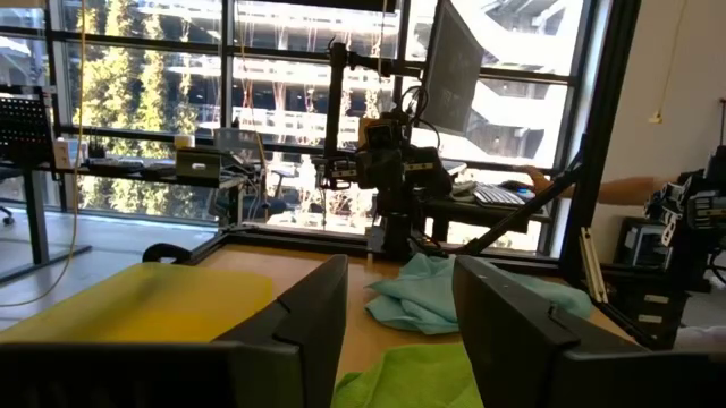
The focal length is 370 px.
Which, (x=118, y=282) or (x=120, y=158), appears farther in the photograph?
(x=120, y=158)

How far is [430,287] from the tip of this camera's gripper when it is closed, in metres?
0.478

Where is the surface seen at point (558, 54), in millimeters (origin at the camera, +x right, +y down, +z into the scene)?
(1648, -1308, 3112)

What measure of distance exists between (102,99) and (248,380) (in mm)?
4394

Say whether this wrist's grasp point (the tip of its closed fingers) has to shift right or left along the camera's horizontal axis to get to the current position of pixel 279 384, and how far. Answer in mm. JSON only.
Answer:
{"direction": "left", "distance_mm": 21}

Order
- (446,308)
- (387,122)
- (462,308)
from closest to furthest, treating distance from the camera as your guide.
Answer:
(462,308)
(446,308)
(387,122)

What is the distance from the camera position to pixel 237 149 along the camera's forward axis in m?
3.387

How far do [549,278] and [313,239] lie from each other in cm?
51.0

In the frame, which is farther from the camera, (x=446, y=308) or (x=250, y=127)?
(x=250, y=127)

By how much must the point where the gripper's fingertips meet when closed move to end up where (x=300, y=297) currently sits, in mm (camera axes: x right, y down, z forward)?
(-23, -1, -36)

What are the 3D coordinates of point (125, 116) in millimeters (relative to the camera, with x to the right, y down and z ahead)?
(-2316, -881, 3496)

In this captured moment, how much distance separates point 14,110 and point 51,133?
0.204m

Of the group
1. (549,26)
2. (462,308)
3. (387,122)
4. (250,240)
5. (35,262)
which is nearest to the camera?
(462,308)

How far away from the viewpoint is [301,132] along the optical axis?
3435 mm

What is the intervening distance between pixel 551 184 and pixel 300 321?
0.772 m

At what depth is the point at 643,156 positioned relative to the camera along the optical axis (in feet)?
9.017

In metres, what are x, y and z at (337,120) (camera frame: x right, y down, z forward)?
(-0.100, -0.306, 1.291)

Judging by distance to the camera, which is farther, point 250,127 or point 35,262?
point 250,127

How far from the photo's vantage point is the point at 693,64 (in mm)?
2595

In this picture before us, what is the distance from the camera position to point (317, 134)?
134.94 inches

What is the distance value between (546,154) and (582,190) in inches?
114.60

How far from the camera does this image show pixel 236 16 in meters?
3.291

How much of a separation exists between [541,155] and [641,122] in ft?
2.595

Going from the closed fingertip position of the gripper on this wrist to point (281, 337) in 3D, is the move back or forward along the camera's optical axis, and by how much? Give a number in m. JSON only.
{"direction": "back", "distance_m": 0.051}

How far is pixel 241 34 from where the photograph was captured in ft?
10.900

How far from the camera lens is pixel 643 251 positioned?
9.872ft

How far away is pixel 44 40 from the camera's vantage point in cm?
345.6
